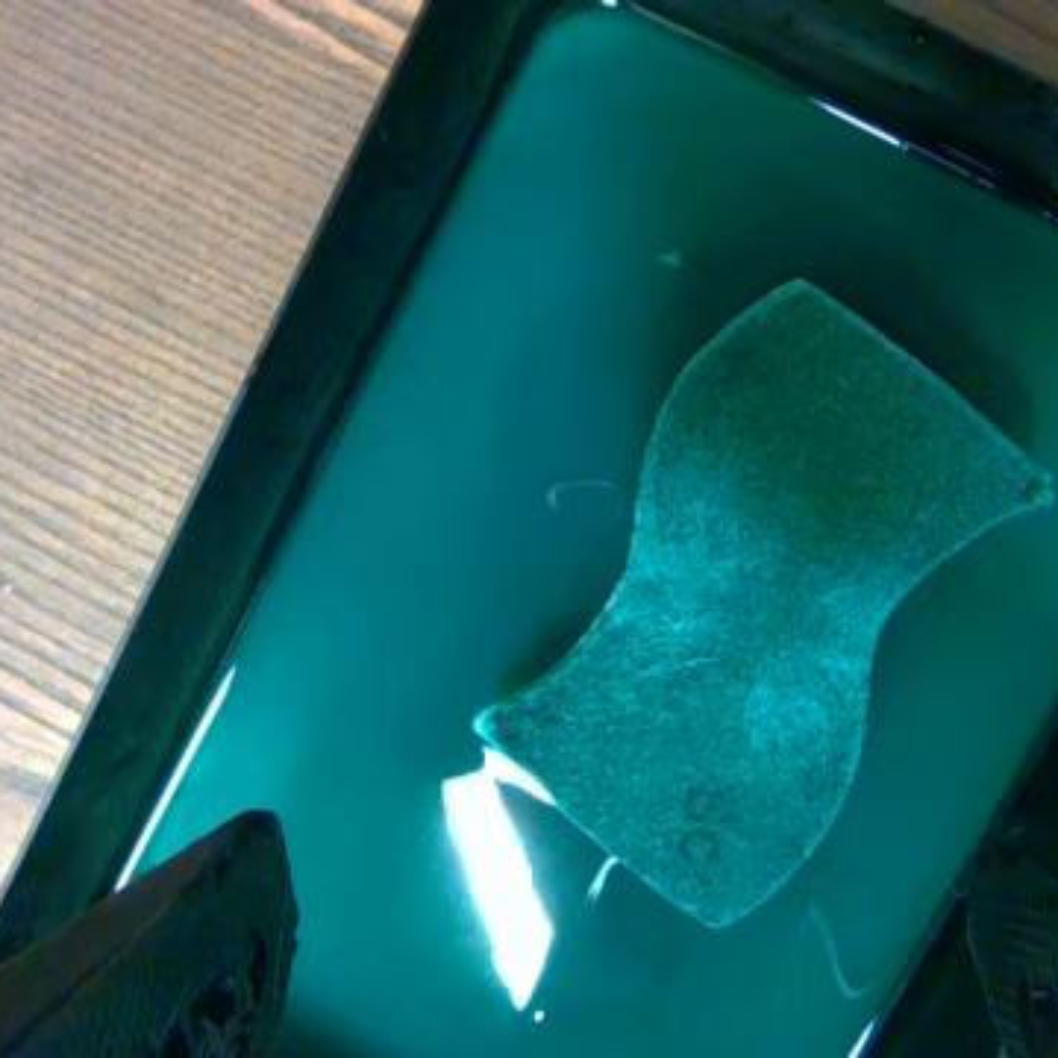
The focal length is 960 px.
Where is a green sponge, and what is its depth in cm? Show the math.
Location: (833, 471)
Edges: (594, 839), (914, 363)
Size in the image = sqrt((914 - 594)^2 + (839 - 363)^2) = 574 px
True size ≈ 11.3 cm
Depth = focal length * true size / size in the image = 960 * 11.3 / 574 = 18.9 cm
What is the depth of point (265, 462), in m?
0.218
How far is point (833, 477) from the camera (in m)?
0.188
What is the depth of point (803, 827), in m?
0.194
